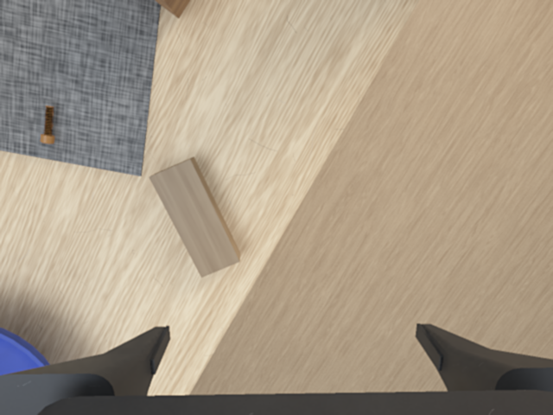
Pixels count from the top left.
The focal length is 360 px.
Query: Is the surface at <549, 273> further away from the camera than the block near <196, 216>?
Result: yep
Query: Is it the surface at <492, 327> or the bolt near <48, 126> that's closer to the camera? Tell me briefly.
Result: Should be the bolt near <48, 126>.
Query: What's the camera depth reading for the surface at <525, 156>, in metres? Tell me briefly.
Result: Around 1.215 meters.
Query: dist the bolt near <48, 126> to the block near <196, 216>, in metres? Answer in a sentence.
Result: I get 0.109 meters.
